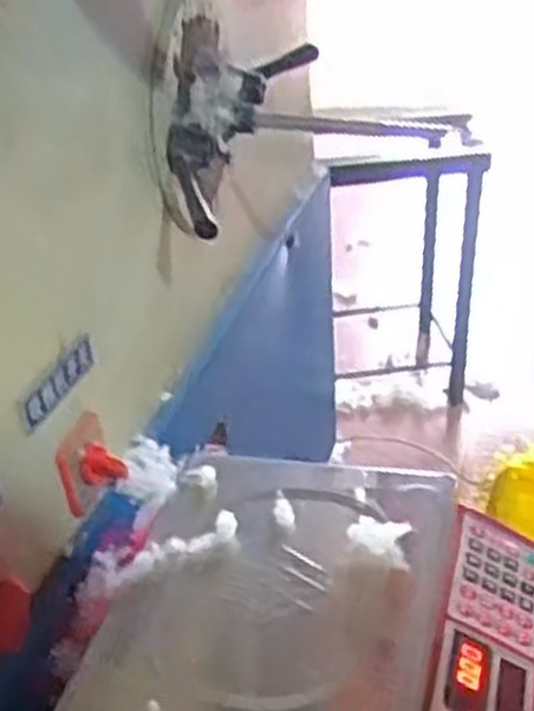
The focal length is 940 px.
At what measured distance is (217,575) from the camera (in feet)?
2.222

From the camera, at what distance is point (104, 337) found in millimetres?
784

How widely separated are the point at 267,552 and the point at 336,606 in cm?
7.7

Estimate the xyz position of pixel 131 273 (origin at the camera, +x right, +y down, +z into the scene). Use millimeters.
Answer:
(-109, -63, 826)

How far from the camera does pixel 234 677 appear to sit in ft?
1.941

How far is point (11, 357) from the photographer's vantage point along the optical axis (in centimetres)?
63.3

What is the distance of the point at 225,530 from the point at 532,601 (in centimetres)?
24.6

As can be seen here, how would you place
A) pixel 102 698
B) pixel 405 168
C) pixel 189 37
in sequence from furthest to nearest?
1. pixel 405 168
2. pixel 189 37
3. pixel 102 698

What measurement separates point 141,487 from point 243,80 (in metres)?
0.382

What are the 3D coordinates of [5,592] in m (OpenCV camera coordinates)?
(-0.163, 0.149, 0.599)

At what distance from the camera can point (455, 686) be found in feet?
2.016

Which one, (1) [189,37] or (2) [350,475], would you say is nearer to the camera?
(2) [350,475]

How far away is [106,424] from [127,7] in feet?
0.983

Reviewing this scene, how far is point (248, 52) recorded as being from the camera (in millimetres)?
956

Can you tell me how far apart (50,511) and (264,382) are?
39.40 inches

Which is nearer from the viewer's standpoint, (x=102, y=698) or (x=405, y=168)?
(x=102, y=698)

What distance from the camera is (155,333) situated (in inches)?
33.39

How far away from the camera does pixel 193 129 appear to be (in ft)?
2.663

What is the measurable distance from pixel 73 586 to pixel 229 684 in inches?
6.26

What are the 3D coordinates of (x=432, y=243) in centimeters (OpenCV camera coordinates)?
(29.8, -19.5, 172.5)

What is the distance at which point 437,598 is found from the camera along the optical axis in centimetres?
67.0

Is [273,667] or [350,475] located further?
[350,475]

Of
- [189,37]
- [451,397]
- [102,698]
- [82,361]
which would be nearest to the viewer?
[102,698]
